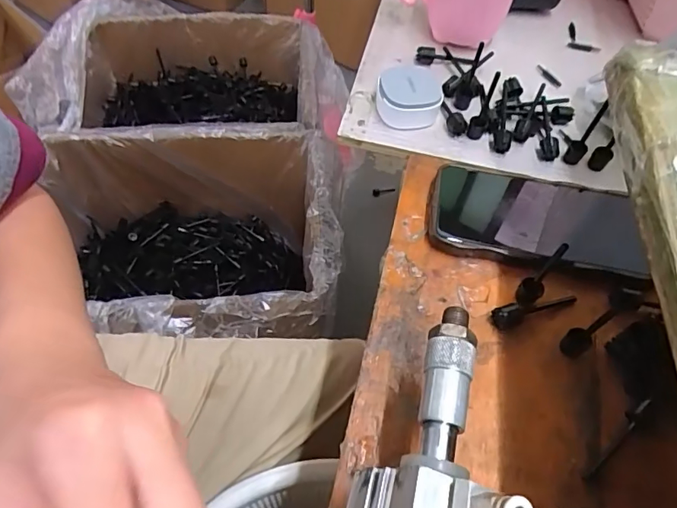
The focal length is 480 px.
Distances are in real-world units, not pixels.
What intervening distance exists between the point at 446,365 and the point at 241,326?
16.29 inches

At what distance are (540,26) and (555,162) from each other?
200mm

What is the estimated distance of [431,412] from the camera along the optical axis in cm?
22.1

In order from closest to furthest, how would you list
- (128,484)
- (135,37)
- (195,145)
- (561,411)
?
(128,484)
(561,411)
(195,145)
(135,37)

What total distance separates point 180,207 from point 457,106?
0.61 meters

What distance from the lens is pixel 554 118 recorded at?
43.0 centimetres

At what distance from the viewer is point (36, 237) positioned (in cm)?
28.5

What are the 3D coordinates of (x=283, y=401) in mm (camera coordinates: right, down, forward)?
(-51, 135, 444)

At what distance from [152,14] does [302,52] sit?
30.8cm

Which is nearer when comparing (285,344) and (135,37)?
(285,344)

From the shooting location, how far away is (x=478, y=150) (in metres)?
0.41

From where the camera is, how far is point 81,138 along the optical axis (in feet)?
2.45

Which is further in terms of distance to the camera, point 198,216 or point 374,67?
point 198,216

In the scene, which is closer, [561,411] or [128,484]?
[128,484]

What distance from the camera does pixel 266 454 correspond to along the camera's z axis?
42.9 cm

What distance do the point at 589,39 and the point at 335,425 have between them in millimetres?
473

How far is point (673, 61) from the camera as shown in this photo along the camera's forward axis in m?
0.25

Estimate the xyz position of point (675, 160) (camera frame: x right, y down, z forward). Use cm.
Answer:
(14.5, -4.0, 20.8)

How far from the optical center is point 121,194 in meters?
0.85

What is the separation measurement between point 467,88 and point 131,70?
849 mm

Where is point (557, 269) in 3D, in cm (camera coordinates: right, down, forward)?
(15.2, 1.1, 33.7)

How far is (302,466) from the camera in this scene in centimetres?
43.2

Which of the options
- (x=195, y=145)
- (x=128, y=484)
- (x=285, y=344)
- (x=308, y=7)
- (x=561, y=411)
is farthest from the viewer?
(x=308, y=7)
